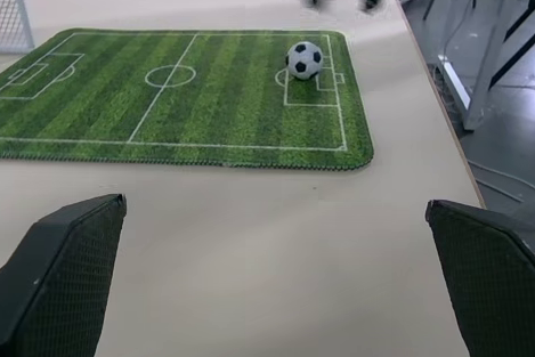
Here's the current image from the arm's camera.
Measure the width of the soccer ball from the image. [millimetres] 21 millimeters.
